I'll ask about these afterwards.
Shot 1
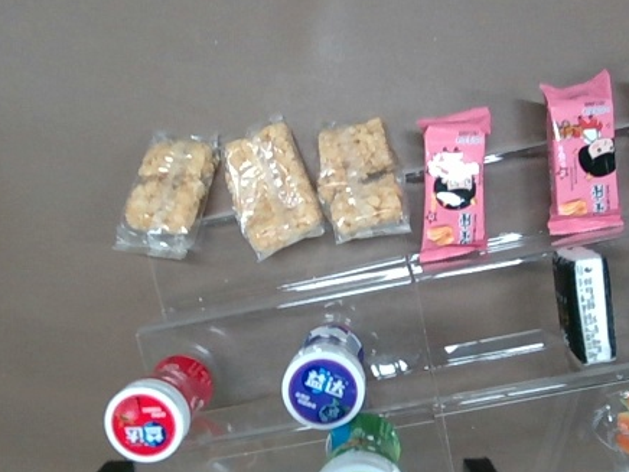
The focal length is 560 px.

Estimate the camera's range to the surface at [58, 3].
541 millimeters.
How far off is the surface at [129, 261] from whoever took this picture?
547 millimeters.
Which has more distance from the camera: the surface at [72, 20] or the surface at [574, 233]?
The surface at [72, 20].
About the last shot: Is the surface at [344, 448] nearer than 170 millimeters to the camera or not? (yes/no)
No.
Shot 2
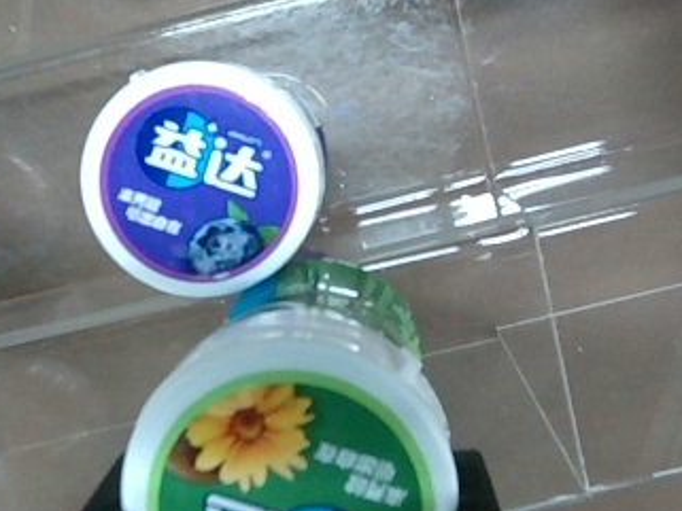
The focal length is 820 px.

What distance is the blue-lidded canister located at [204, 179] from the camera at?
184 millimeters.
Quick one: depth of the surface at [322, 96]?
348 millimeters.
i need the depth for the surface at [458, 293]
363 millimeters.
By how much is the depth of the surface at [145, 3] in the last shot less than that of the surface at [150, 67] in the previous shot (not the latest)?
191 millimeters.
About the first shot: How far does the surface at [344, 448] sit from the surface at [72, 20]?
461 millimeters.
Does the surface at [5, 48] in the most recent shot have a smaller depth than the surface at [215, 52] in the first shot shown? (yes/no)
Yes.
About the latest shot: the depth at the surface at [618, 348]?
364 millimeters.
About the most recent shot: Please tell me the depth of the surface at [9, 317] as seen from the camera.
340 millimeters.
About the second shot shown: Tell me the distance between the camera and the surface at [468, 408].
371 millimeters.
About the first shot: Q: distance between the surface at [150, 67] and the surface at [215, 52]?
63 millimeters.
